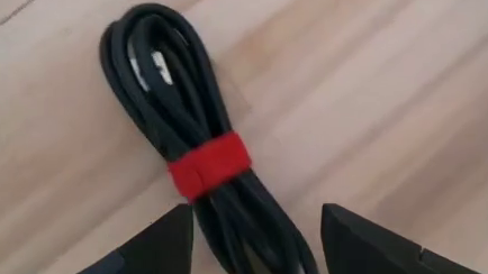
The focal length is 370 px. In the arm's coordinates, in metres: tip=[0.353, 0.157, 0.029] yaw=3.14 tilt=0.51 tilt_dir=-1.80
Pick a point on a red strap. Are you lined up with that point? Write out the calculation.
Red strap: at (213, 163)
Spot straight below the gripper: (249, 221)
Gap right in the picture ≈ -0.014 m
Gap up in the picture ≈ 0.020 m
Picture right, in the arm's axes = (cos(yaw), sin(yaw)) = (cos(3.14), sin(3.14)) = (-1.000, 0.002)
Picture up, in the arm's axes = (-sin(yaw), cos(yaw)) = (-0.002, -1.000)
Move = gap right * picture right + gap up * picture up = -0.014 * (-1.000, 0.002) + 0.020 * (-0.002, -1.000) = (0.014, -0.020) m
Target = tip + move = (0.353, 0.157) + (0.014, -0.020) = (0.367, 0.137) m
Length of the move = sqrt(0.014^2 + (-0.020)^2) = 0.024 m
Lined up (within 0.02 m)? 0.024 >= 0.02, so no
